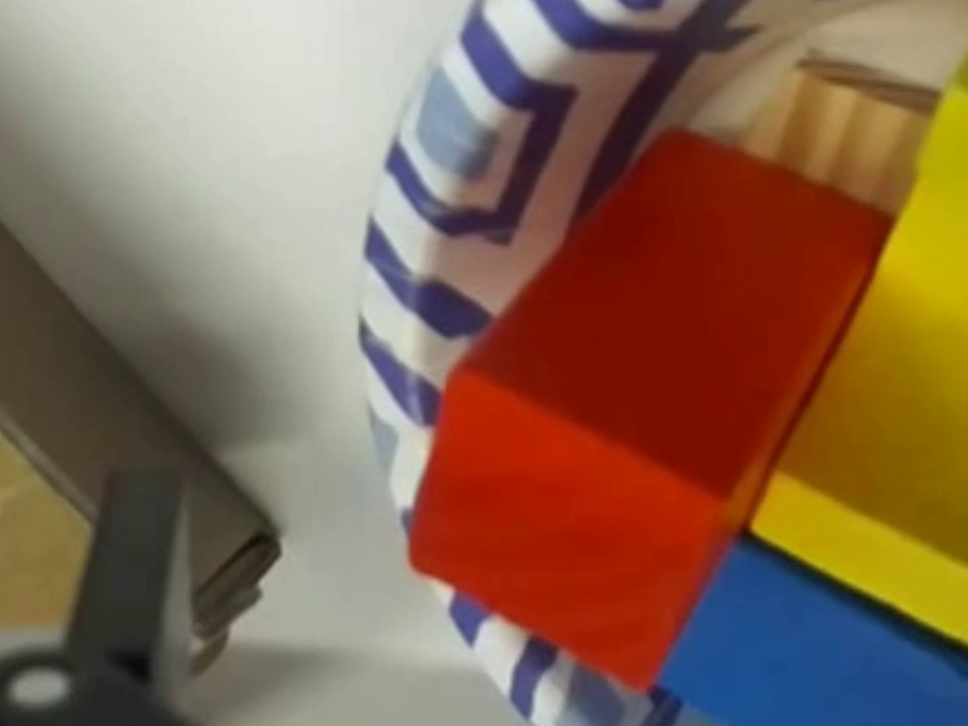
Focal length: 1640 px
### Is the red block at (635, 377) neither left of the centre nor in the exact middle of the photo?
yes

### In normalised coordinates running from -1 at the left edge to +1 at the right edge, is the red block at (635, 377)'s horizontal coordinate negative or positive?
positive

